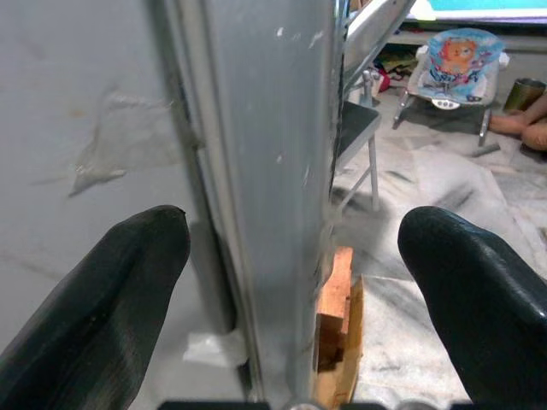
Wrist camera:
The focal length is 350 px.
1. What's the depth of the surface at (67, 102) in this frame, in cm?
About 9.8 cm
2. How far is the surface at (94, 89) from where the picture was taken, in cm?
About 9.5 cm
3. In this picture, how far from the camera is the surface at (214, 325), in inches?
About 6.4 in
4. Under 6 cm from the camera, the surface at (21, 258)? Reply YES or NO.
NO
